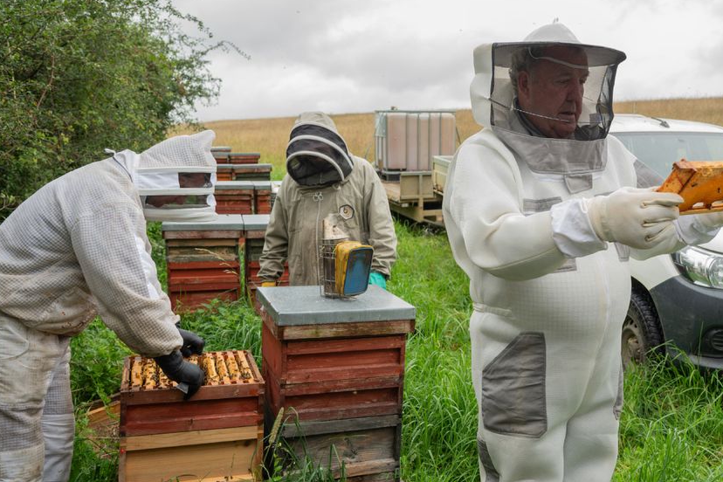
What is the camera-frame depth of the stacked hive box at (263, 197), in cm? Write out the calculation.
Edges: (264, 181), (264, 214)
Real span across the view ≈ 35.0 cm
Apparent span = 214 - 181 = 33 px
Focal length ≈ 760 px
Distance from the camera = focal length × real span / apparent span = 760 × 35.0 / 33 = 806.1 cm
